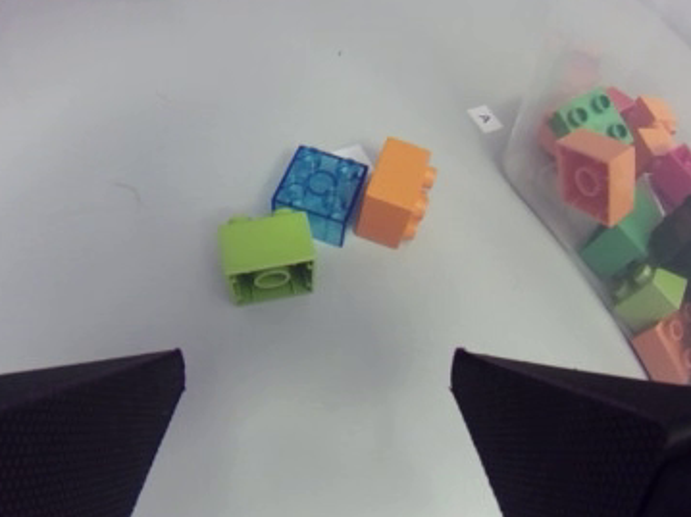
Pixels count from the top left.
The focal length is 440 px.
What would you say the width of the orange duplo brick at [403, 177] is? Measure in m.
0.022

What's the biggest dimension of the orange duplo brick at [403, 177]? Measure in m.
0.042

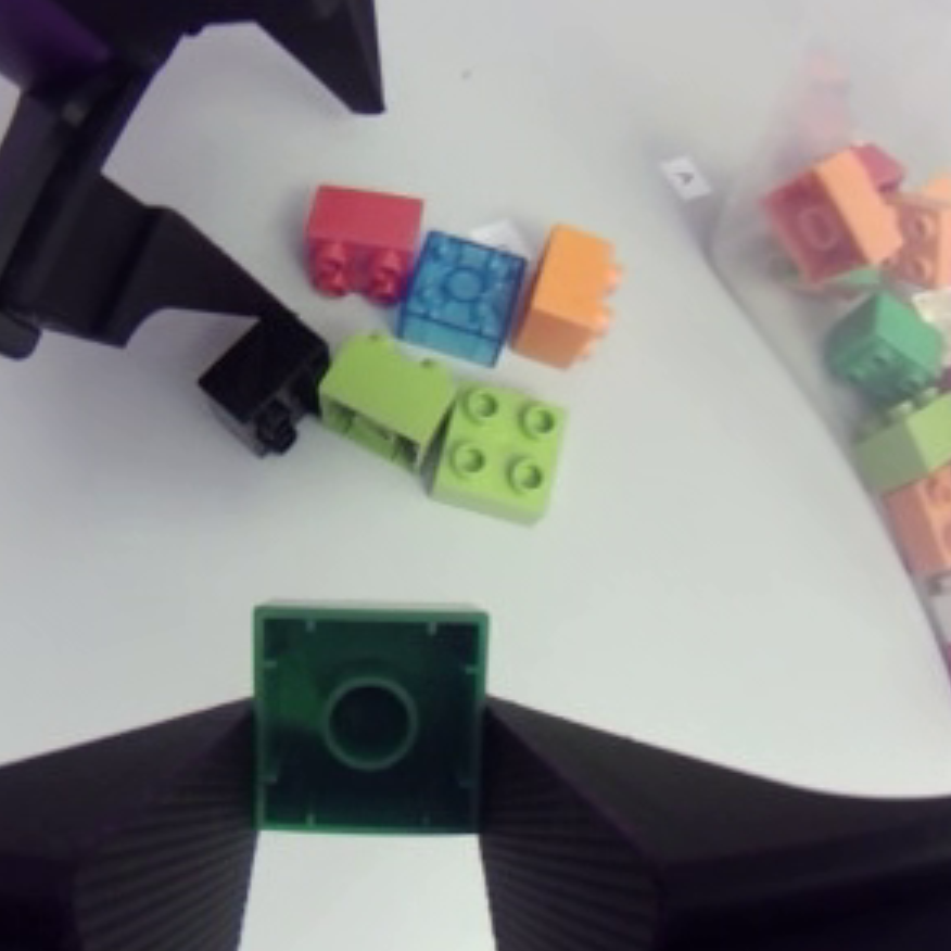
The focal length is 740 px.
What would you say the width of the lime green brick at [389, 392] is? Measure in m.
0.033

